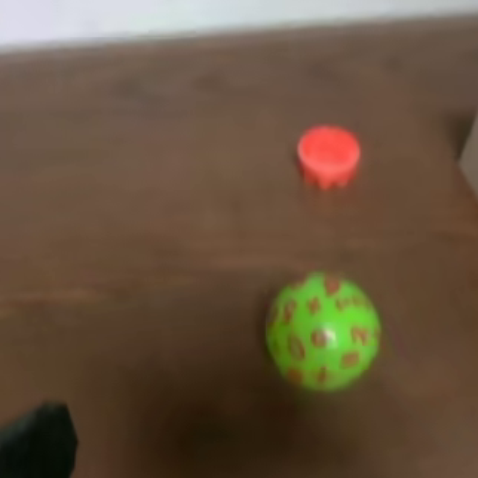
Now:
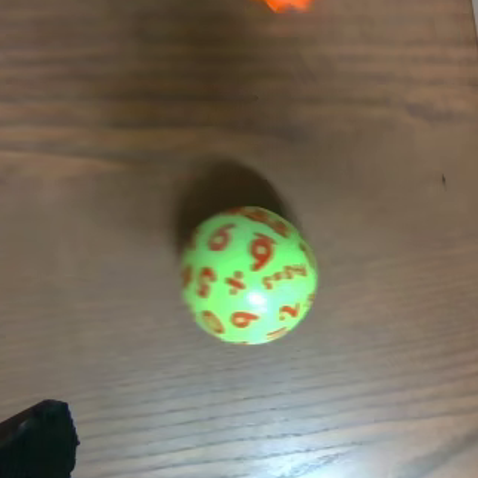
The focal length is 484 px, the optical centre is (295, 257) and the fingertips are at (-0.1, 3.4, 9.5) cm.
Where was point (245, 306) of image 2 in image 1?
[322, 325]
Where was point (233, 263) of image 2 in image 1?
[311, 293]
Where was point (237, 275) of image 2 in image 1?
[314, 300]
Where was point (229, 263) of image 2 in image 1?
[307, 294]
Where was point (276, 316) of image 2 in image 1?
[348, 338]
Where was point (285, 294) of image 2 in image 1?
[354, 318]
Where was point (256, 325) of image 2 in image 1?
[332, 346]
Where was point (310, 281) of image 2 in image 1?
[374, 317]
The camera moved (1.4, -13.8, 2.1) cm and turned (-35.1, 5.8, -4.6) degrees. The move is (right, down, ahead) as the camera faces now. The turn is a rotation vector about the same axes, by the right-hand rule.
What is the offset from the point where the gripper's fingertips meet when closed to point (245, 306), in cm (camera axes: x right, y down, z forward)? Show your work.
In image 1: (322, 325)
Lens distortion: small
With the camera's turn undone = (322, 325) rotated by (35.1, -5.8, 4.6) degrees = (279, 10)
Disparity in y = 10 - 306 = -296 px
Pixels from centre = 10 - 257 = -247 px
Depth = (focal length * move down - pixels from centre * move ahead) / disparity = (484 * (-13.8) - (-247) * 2.1) / (-296) = (-6679.2 - (-518.7)) / (-296) = -6160.5 / (-296) = 20.8 cm
Right of the camera = (x - centre x) * depth / focal length = (245 - 295) * 20.8 / 484 = -2.1 cm
Down from the camera = (y - centre y) * depth / focal length = (306 - 257) * 20.8 / 484 = 2.1 cm
Offset = (right, down, depth) - fingertips = (-2.1, 2.1, 20.8) - (-0.1, 3.4, 9.5) = (-2.0, -1.3, 11.3) cm
Is that point where the fingertips would close? no
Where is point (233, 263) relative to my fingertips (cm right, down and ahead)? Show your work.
In image 1: (311, 293)
Lens distortion: small
With the camera's turn undone = (311, 293) rotated by (35.1, -5.8, 4.6) degrees = (269, -33)
Disparity in y = -33 - 263 = -296 px
Pixels from centre = -33 - 257 = -290 px
Depth = (focal length * move down - pixels from centre * move ahead) / disparity = (484 * (-13.8) - (-290) * 2.1) / (-296) = (-6679.2 - (-609)) / (-296) = -6070.2 / (-296) = 20.5 cm
Right of the camera = (x - centre x) * depth / focal length = (233 - 295) * 20.5 / 484 = -2.6 cm
Down from the camera = (y - centre y) * depth / focal length = (263 - 257) * 20.5 / 484 = 0.3 cm
Offset = (right, down, depth) - fingertips = (-2.6, 0.3, 20.5) - (-0.1, 3.4, 9.5) = (-2.5, -3.1, 11.0) cm
Is that point where the fingertips would close? no
